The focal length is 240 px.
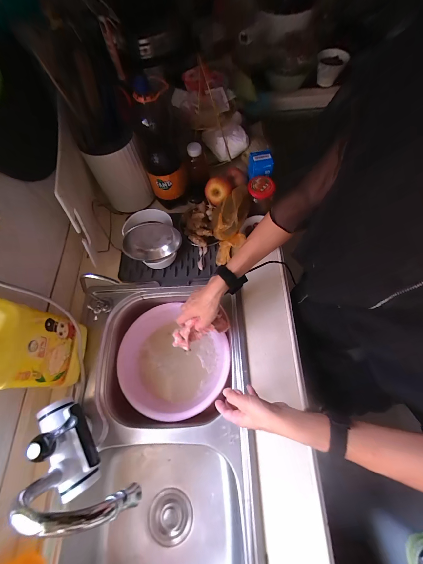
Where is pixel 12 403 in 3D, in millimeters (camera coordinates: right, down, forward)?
(-420, 256, 497)

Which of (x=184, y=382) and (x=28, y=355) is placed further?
(x=184, y=382)

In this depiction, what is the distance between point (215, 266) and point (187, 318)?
203mm

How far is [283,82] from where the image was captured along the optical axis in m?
0.918

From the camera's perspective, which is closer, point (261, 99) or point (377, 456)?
point (377, 456)

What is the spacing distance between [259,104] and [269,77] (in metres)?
0.120

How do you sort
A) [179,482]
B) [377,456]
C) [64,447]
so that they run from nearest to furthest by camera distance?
[377,456], [64,447], [179,482]

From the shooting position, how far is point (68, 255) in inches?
24.19

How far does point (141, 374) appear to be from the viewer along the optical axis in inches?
27.92

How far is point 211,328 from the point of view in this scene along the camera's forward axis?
1.673ft

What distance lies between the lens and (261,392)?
0.541 m

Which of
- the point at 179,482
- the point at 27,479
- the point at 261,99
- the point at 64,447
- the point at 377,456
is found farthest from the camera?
the point at 261,99

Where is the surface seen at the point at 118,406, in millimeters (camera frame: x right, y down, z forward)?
(-222, 299, 566)

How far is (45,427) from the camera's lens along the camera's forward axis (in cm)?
44.1

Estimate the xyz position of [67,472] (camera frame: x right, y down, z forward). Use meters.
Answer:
(-0.247, 0.327, 0.404)

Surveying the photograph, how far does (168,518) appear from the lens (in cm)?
59.2

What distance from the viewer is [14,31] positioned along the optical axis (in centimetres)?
45.1

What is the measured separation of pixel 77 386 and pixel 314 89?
1.300 metres

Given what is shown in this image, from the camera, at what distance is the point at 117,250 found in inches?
26.86

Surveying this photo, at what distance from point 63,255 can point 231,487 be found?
2.431ft

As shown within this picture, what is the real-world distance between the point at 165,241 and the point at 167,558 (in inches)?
31.23

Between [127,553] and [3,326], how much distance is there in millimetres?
647

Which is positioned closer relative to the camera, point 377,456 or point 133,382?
point 377,456
